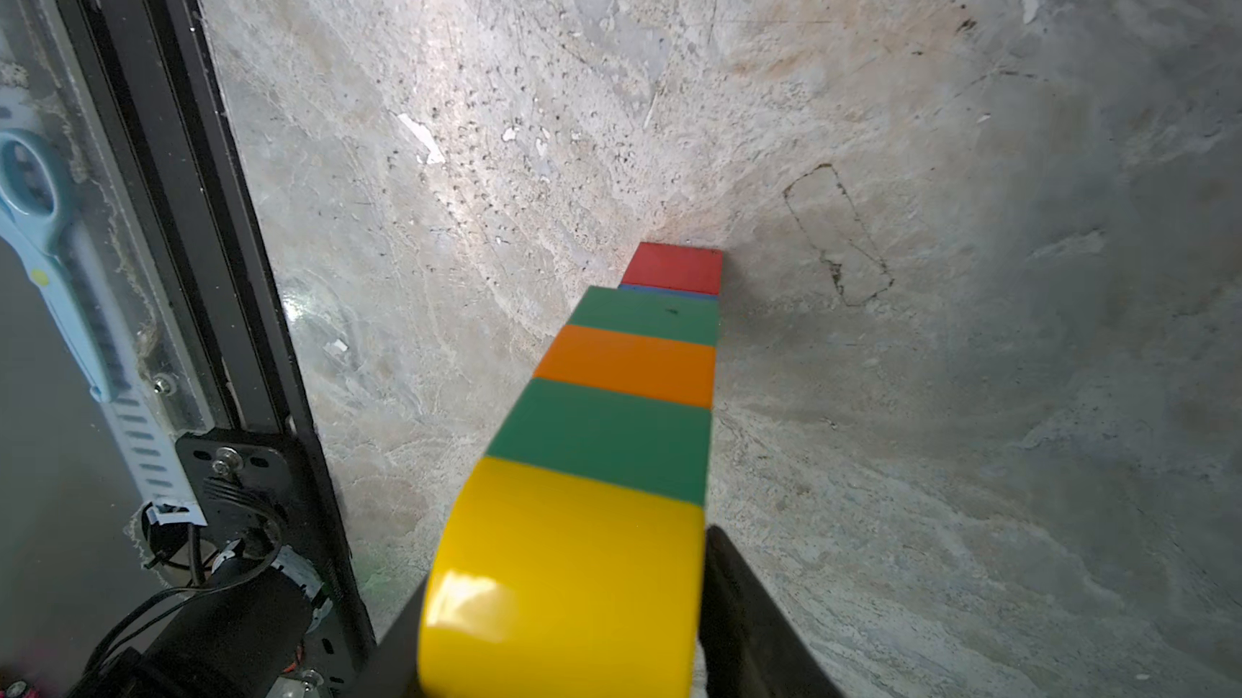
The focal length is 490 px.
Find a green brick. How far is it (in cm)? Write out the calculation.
Position in the image: (582, 432)
Opposite edges: (510, 412), (708, 458)
Span in pixels = sqrt((708 - 510)**2 + (458 - 412)**2) = 203 px
Real span ~ 3.1 cm
Distance = focal length * real span / span in pixels = 490 * 3.1 / 203 = 7.5 cm
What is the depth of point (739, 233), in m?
0.188
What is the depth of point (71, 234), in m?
0.228
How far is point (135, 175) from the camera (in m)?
0.213
